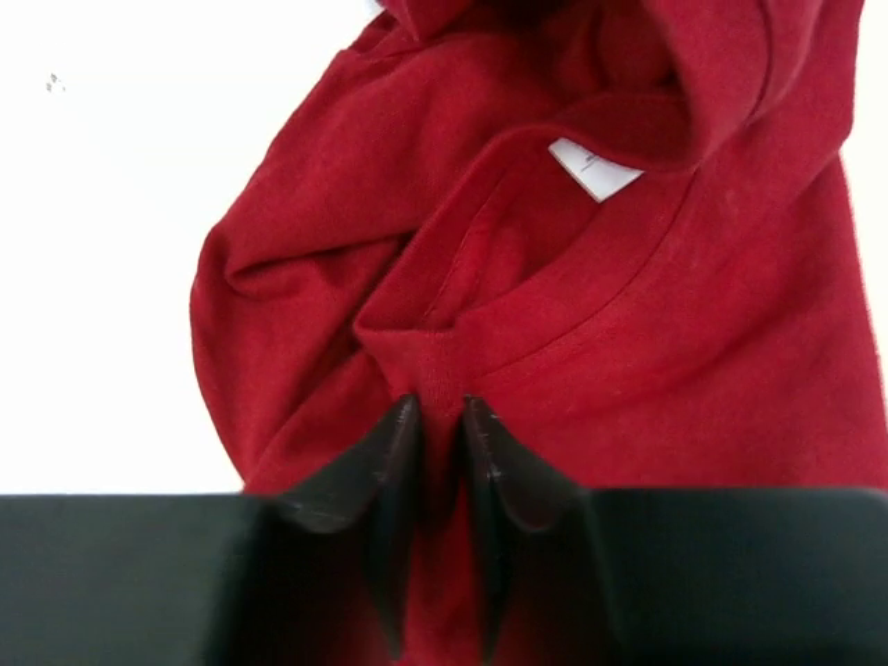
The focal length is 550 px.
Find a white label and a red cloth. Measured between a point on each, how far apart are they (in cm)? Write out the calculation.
White label: at (602, 176), depth ≈ 15.0 cm
Red cloth: at (668, 333), depth ≈ 15.2 cm
Offset across the image ≈ 4.7 cm
Depth offset = 15.2 − 15.0 = 0.2 cm
Total distance = √(offset across the image² + depth offset²) = √(4.7² + 0.2²) = 4.7 cm
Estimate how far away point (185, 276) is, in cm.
17.4
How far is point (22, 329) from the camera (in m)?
0.173
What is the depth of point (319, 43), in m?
0.172
